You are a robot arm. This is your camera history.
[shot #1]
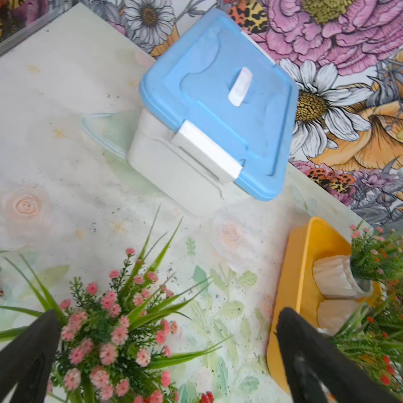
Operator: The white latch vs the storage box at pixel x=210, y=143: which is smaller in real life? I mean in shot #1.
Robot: The white latch
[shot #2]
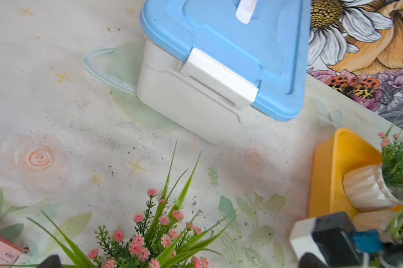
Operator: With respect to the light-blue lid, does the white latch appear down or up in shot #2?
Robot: Down
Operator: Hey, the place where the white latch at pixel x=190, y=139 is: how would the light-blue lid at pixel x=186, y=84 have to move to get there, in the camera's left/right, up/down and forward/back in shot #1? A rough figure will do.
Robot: 0 centimetres to the right, then 8 centimetres down, then 3 centimetres back
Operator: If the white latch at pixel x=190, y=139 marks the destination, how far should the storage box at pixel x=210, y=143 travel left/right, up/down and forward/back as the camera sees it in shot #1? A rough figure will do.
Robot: 3 centimetres to the left, then 0 centimetres up, then 1 centimetre back
